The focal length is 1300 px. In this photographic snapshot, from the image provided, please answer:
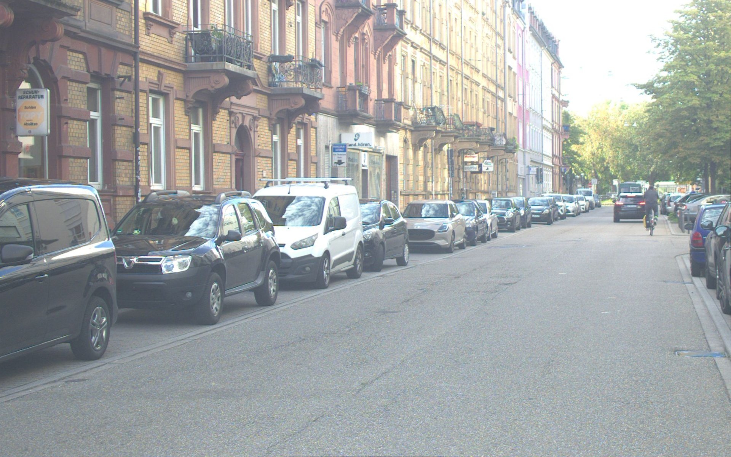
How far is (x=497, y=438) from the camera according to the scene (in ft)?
28.2

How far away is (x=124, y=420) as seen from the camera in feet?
31.1

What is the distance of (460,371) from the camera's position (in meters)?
11.8

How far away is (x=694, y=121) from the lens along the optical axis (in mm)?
69120

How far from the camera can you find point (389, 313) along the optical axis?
1747 cm

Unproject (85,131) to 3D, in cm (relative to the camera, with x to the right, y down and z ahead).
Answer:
(-504, -167, 2369)

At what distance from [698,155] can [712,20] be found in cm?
1003

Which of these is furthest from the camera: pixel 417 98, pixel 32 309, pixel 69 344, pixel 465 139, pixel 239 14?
pixel 465 139

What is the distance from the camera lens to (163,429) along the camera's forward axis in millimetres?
9054

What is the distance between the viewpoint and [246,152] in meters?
32.6

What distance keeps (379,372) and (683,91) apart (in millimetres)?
56806

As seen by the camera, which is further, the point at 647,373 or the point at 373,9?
the point at 373,9

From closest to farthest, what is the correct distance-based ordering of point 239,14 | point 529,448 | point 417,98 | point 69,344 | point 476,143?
1. point 529,448
2. point 69,344
3. point 239,14
4. point 417,98
5. point 476,143

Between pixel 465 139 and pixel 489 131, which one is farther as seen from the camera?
pixel 489 131

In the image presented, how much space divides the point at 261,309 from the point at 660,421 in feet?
33.5

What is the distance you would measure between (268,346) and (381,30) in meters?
35.2

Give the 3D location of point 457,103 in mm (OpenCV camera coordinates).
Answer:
(4810, -6064, 66184)

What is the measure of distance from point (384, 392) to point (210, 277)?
608 cm

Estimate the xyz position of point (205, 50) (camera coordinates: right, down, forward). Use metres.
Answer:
(-3.65, -3.98, 30.13)

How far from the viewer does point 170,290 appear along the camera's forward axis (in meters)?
15.9

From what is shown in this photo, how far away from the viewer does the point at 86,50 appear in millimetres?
23734

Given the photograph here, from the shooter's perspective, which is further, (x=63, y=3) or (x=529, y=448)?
(x=63, y=3)

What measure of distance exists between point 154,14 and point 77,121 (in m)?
4.65
